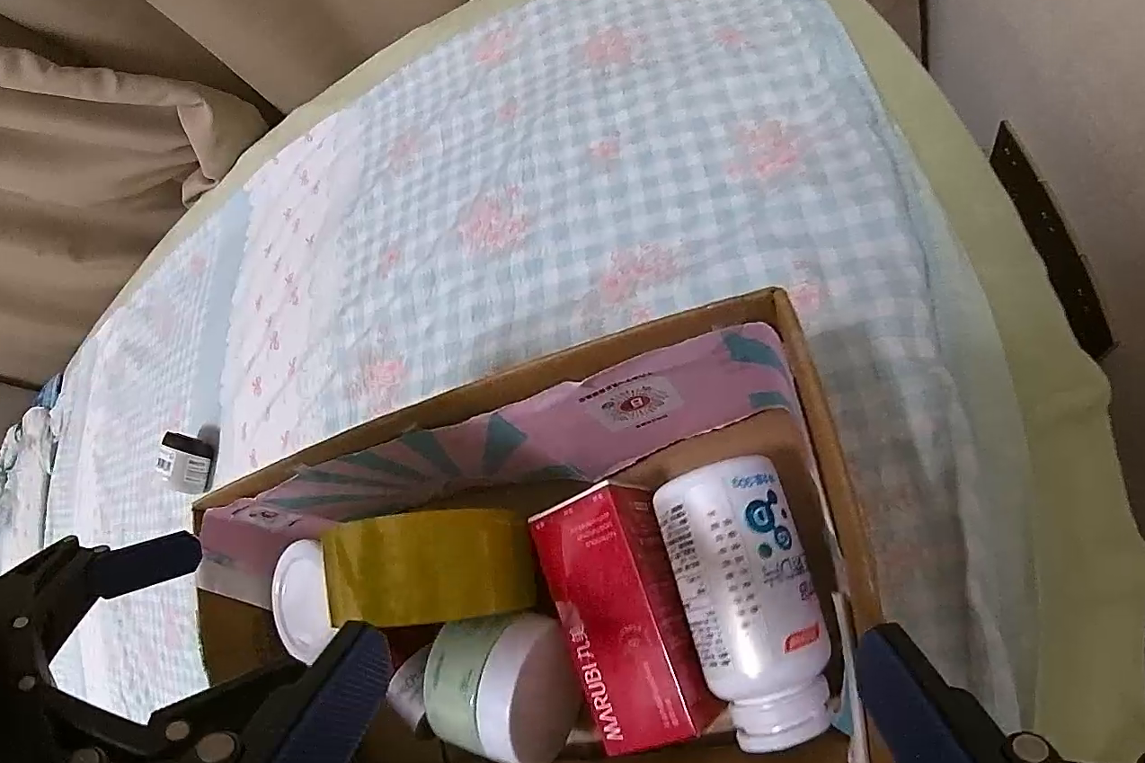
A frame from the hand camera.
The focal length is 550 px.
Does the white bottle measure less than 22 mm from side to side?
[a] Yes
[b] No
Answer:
b
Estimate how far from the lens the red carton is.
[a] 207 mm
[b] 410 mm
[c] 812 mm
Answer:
a
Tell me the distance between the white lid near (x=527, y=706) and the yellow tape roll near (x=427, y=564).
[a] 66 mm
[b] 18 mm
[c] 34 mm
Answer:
a
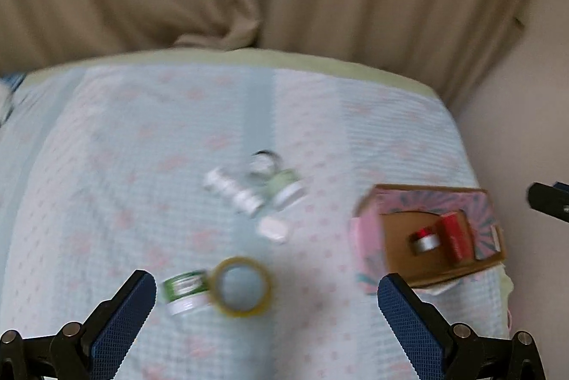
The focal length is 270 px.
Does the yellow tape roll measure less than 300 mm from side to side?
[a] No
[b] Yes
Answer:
b
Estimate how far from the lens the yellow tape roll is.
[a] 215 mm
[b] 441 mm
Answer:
b
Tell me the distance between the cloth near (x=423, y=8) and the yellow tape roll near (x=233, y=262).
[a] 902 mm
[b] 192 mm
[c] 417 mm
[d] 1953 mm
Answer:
a
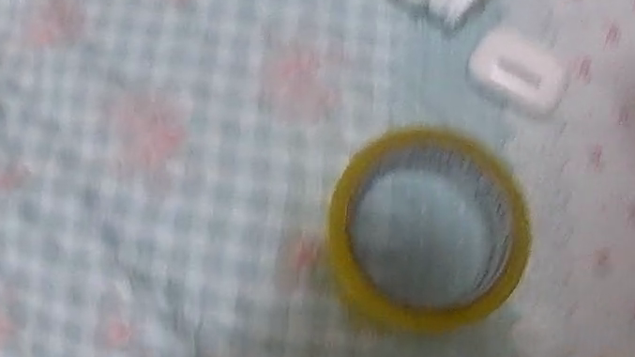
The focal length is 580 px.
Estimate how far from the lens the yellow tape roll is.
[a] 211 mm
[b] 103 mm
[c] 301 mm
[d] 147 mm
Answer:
c
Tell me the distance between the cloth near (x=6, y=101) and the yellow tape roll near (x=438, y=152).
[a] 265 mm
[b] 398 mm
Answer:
a
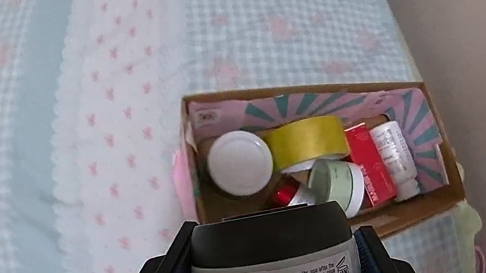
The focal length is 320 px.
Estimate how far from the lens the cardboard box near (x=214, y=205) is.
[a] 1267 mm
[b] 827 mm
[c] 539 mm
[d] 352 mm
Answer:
d
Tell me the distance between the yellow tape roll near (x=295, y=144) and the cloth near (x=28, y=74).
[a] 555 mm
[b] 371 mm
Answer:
b
